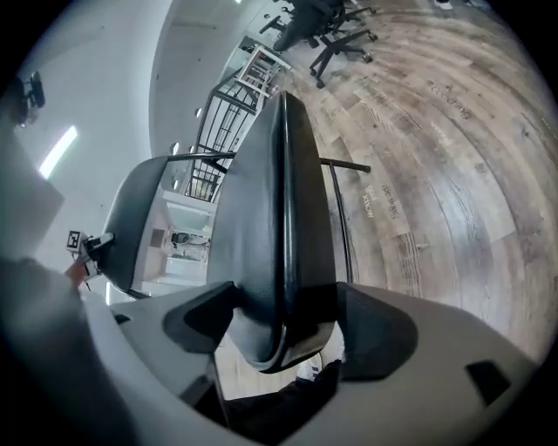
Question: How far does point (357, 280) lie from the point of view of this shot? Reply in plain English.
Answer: Maybe 0.377m.

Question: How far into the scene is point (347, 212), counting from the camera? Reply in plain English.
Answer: Looks like 0.464m.

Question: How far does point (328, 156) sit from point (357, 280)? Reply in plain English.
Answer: Roughly 0.568m in a straight line.

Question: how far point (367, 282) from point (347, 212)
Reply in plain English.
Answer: They're about 0.255m apart.

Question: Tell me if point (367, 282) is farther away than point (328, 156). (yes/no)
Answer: No

